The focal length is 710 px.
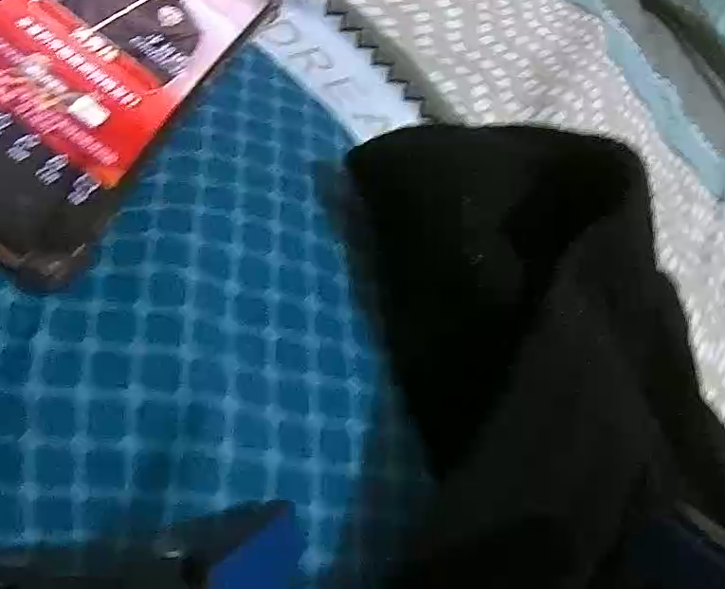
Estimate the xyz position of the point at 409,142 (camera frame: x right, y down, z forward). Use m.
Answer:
(0.014, -0.046, 0.212)

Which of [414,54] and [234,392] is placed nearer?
[234,392]

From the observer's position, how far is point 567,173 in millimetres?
201

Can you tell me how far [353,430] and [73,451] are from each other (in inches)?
2.99

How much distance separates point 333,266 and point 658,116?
1.258 feet

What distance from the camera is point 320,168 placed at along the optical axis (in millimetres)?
229

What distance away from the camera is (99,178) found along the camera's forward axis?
17.3 cm

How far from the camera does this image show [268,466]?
169 mm

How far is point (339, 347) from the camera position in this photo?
0.20 m

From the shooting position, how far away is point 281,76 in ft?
0.79

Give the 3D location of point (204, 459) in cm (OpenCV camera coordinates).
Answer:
(-3.8, 3.8, 16.2)

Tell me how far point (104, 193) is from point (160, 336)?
0.04 m

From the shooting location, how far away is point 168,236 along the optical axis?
182mm

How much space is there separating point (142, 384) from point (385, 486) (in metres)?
0.07

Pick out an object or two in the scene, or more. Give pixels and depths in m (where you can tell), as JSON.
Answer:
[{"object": "teal checked cover", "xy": [84, 379], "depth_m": 0.154}, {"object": "lit phone", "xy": [65, 95], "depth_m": 0.176}, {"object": "black pants", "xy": [511, 303]}]

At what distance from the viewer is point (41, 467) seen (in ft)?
0.46

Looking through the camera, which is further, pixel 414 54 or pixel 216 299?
pixel 414 54

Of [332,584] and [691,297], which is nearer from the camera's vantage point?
[332,584]
